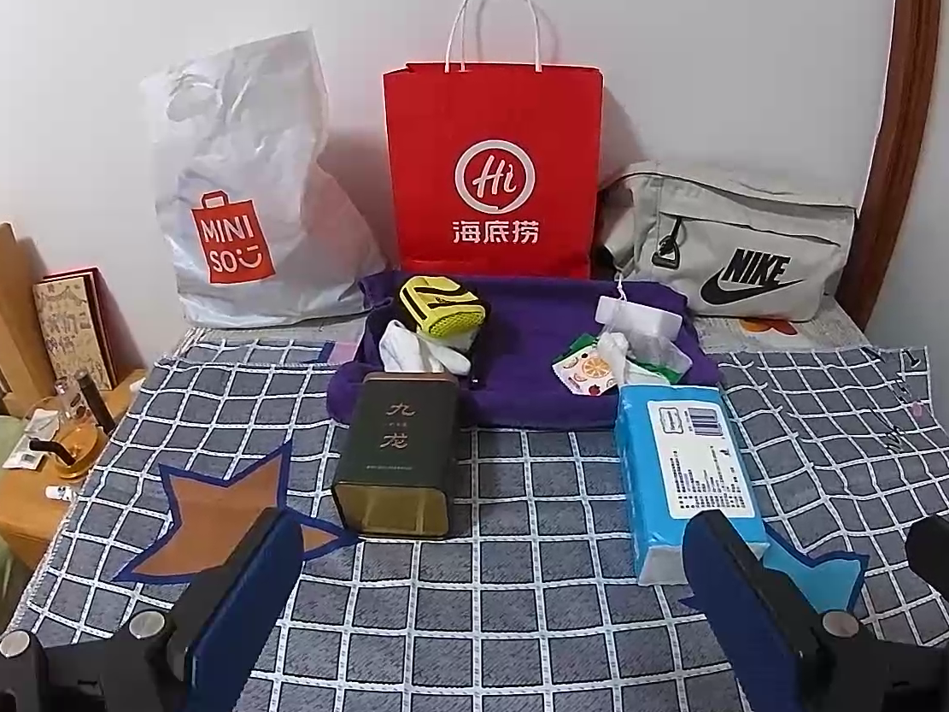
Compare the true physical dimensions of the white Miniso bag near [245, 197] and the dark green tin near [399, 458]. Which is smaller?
the dark green tin
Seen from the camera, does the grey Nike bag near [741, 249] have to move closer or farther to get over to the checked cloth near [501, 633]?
closer
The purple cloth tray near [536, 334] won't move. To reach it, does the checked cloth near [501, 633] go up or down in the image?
up
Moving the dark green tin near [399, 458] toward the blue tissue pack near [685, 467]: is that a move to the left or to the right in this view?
right
